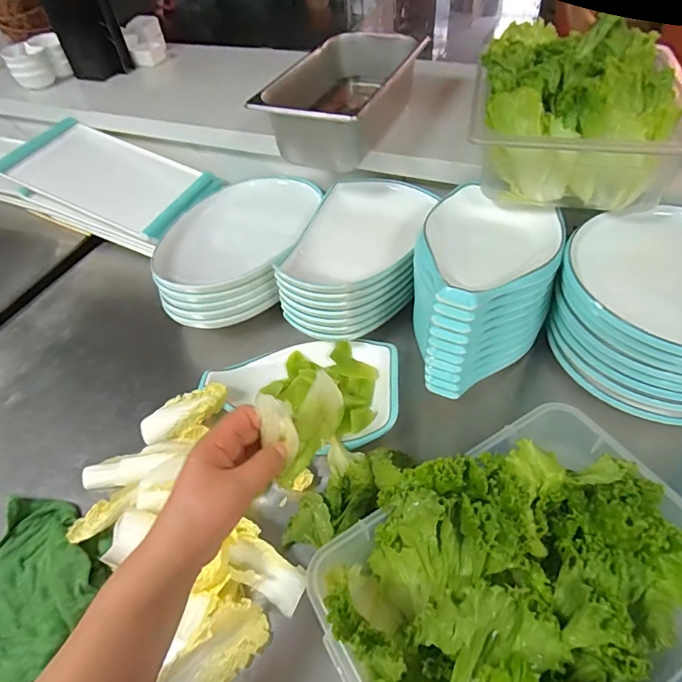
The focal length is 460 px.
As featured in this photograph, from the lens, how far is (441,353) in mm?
540

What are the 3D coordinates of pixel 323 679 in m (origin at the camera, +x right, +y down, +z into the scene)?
(-0.017, 0.314, 0.427)

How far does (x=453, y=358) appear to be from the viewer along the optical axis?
535 mm

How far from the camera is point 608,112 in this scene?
0.591 metres

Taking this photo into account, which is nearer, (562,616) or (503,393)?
(562,616)

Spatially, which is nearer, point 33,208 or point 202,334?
point 202,334

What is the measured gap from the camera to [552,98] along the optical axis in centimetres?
62.4

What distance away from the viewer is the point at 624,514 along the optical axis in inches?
14.83

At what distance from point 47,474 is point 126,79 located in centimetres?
97.6

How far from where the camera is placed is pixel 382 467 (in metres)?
0.408

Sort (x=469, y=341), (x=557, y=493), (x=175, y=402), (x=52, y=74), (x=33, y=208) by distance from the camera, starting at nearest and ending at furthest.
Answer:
1. (x=557, y=493)
2. (x=469, y=341)
3. (x=175, y=402)
4. (x=33, y=208)
5. (x=52, y=74)

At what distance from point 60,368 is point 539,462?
700 mm

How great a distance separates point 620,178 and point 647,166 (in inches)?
1.18

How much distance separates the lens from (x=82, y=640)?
286mm

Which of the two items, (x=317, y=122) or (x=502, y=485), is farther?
(x=317, y=122)

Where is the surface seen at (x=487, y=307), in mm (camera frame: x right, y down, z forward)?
(158, -37, 497)

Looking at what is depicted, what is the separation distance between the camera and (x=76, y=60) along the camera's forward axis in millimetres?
1106

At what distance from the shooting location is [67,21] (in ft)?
3.506

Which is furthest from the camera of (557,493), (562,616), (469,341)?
(469,341)

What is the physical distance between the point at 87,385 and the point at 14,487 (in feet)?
0.549

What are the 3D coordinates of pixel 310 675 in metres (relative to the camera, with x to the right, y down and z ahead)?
(-0.028, 0.313, 0.431)

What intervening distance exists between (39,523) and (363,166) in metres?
0.668

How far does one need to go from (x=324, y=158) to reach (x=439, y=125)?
0.230m
